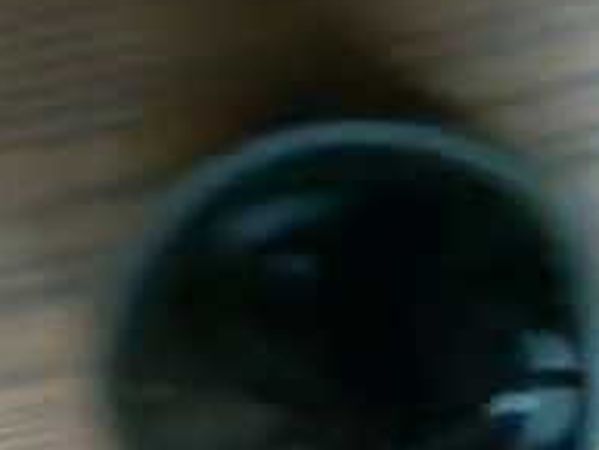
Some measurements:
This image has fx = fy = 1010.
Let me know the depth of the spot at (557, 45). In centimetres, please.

10.8

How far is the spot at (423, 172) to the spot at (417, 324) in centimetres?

1.4

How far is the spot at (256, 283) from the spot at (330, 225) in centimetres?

0.9

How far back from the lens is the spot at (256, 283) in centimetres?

9.5

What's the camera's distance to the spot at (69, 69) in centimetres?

11.1

